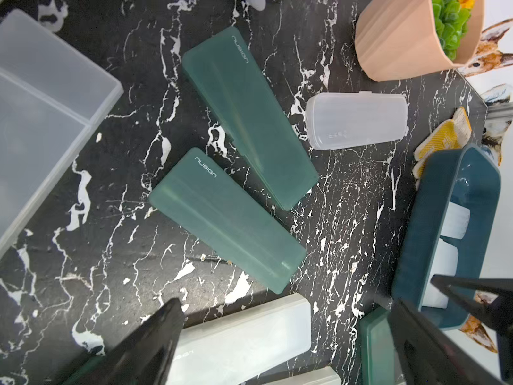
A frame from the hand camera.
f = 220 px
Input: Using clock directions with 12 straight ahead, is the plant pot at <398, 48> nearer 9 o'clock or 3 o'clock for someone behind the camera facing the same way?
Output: 3 o'clock
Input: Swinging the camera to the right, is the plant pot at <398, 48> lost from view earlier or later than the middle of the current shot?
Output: later
